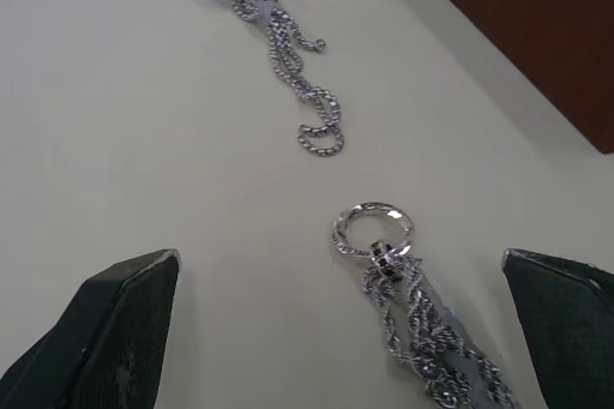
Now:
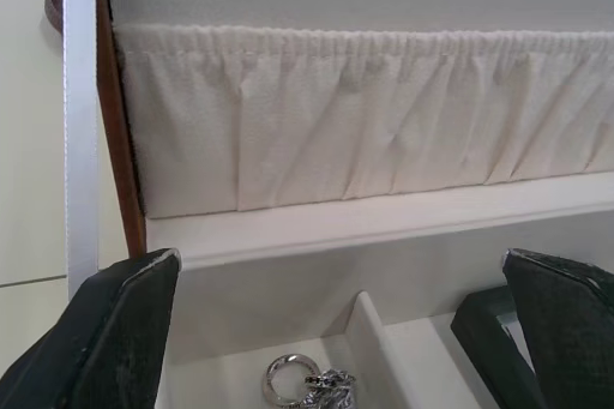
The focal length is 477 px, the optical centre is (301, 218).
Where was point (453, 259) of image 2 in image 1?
out of view
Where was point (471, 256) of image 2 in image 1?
out of view
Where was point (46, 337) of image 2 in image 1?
on the gripper
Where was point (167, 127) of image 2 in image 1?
out of view
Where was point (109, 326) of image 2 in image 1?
on the gripper
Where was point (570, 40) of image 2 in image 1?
out of view
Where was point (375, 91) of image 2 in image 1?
out of view
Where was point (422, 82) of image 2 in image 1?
out of view
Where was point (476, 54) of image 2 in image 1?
out of view
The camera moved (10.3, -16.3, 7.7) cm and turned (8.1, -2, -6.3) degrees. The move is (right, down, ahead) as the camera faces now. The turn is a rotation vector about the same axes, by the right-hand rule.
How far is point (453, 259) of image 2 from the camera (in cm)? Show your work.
Match in image 1: out of view, so can't triangulate
Estimated depth ≈ 17.6 cm
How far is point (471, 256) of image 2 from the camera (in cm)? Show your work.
Match in image 1: out of view, so can't triangulate
Estimated depth ≈ 17.7 cm
